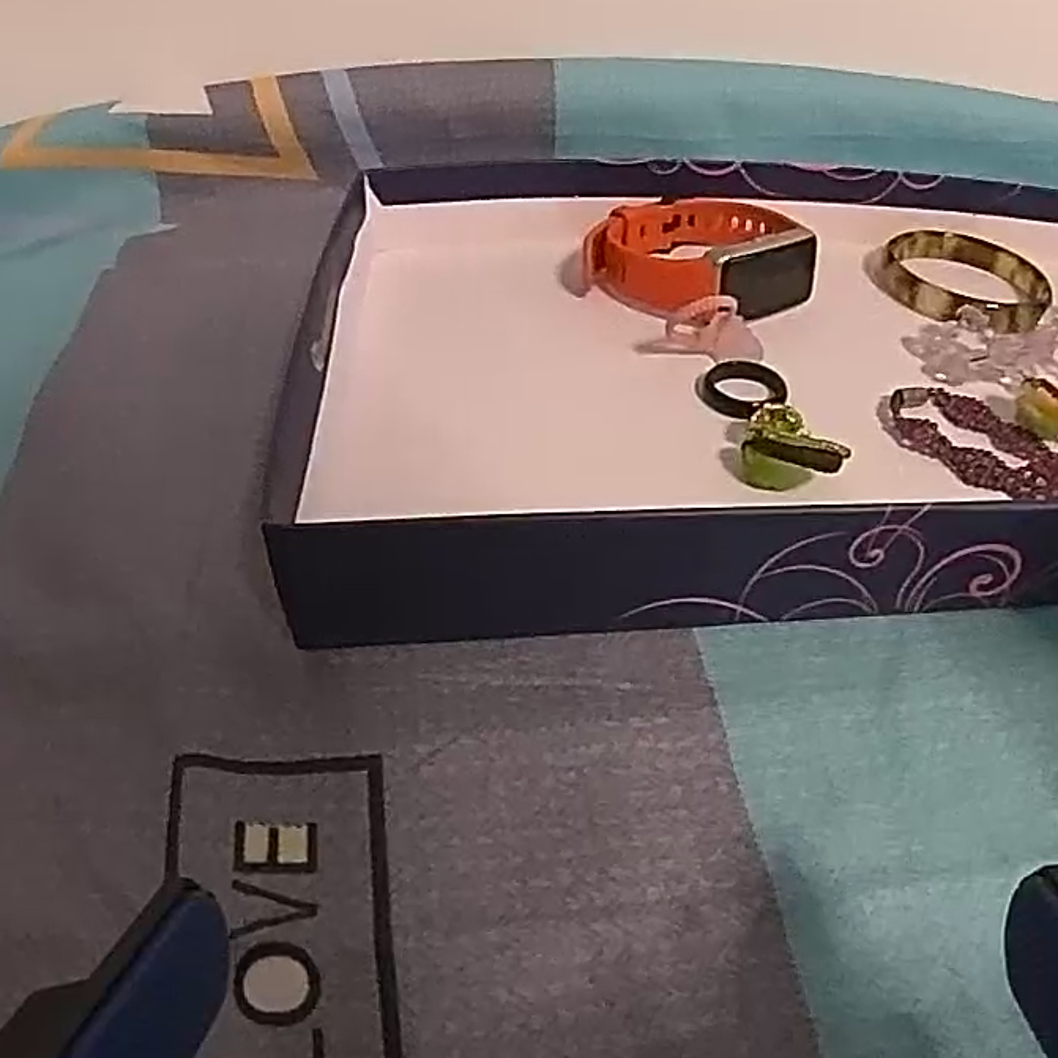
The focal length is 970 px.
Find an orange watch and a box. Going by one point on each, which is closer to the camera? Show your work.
Orange watch: pixel (751, 262), depth ≈ 26.4 cm
Box: pixel (489, 461), depth ≈ 22.6 cm
Depths: 22.6 < 26.4
Closer to the camera: box
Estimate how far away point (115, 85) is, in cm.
32.8
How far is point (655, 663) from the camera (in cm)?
18.7
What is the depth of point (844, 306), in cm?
29.1
